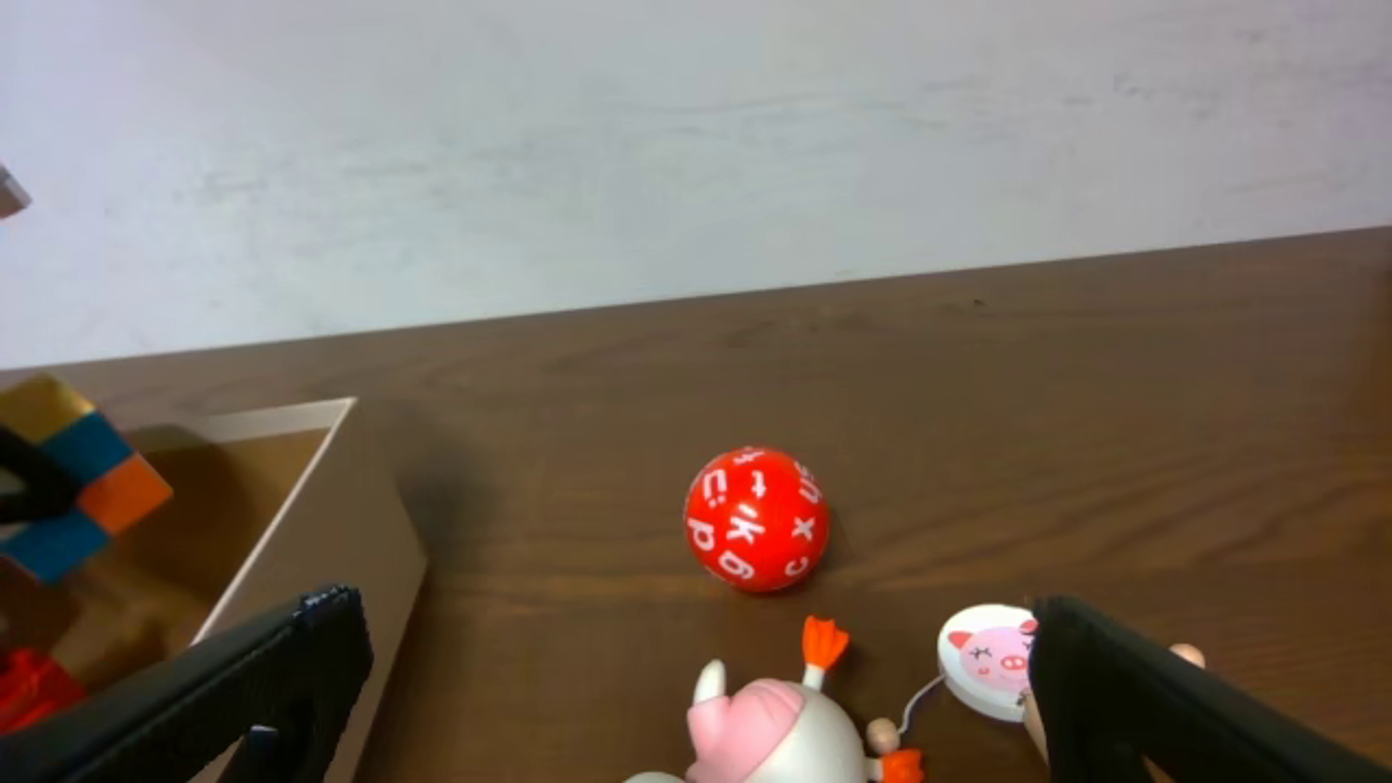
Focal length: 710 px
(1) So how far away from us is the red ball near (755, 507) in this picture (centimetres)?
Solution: 28.4cm
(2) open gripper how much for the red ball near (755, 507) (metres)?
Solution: 0.059m
